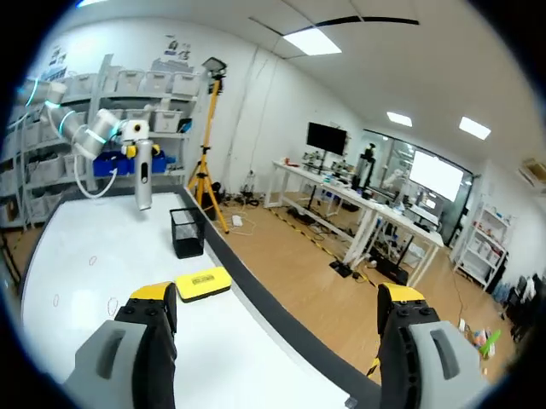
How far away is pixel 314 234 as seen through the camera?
2.396 meters

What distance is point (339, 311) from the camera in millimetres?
1232

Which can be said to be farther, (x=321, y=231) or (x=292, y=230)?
(x=321, y=231)

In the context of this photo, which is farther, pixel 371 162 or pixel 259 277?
pixel 371 162

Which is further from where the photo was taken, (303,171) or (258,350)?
(303,171)

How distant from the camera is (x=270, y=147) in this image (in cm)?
308.4

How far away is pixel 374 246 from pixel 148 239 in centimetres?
253.6

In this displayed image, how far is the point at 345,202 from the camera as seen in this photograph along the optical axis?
403.5cm

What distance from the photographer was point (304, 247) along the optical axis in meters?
2.034

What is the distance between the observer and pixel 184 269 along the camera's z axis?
344mm

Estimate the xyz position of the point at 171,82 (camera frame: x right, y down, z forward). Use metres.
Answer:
(-1.076, -1.280, 1.242)

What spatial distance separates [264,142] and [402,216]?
240.8 centimetres

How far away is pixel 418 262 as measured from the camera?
6.366 feet

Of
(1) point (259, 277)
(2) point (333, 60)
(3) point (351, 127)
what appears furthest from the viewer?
(3) point (351, 127)

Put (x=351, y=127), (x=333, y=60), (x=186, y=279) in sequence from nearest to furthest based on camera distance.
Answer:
(x=186, y=279) → (x=333, y=60) → (x=351, y=127)

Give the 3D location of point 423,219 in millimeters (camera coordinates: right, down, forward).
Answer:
(1492, 111, 1389)

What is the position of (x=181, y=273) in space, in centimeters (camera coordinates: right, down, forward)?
(-20.8, 14.0, 33.2)

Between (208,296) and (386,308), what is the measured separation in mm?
317

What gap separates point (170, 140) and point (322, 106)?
10.651ft

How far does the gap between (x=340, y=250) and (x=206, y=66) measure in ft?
8.616

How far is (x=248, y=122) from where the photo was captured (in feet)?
8.548

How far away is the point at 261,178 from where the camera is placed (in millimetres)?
3228

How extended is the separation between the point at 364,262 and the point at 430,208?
105.1cm
